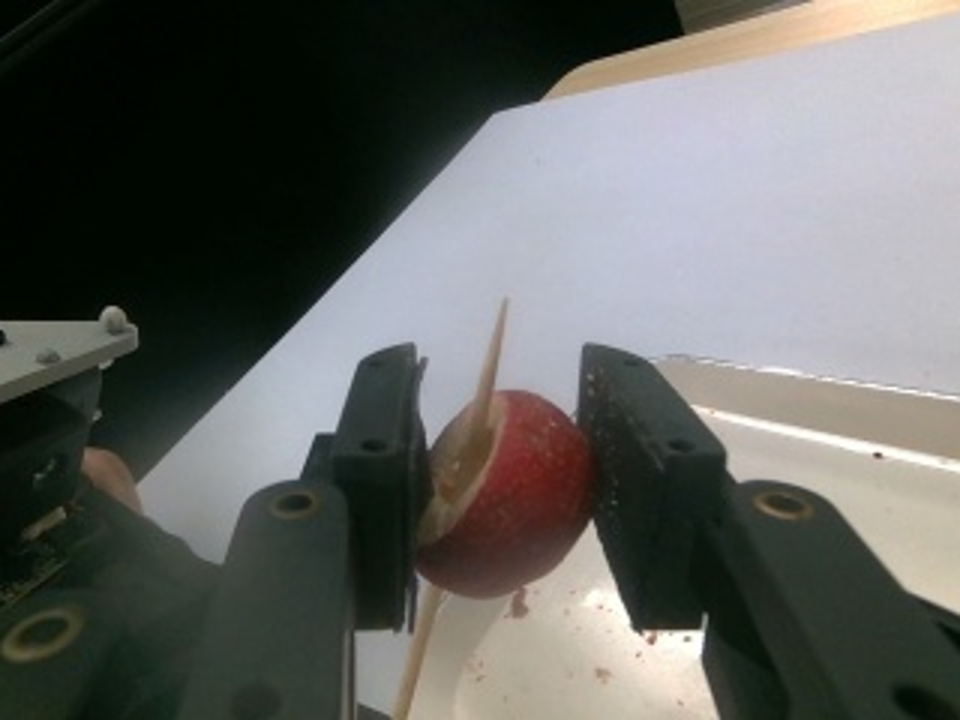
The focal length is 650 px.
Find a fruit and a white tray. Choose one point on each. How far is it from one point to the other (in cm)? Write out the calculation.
Fruit: at (514, 472), depth ≈ 8.9 cm
White tray: at (946, 472), depth ≈ 16.5 cm
Gap in the image plane ≈ 12.0 cm
Depth gap = 16.5 - 8.9 = 7.6 cm
Straight-line distance = √(gap in the image plane² + depth gap²) = √(12.0² + 7.6²) = 14.2 cm
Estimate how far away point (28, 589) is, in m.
0.144
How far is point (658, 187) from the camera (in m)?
0.342
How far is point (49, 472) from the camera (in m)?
0.144
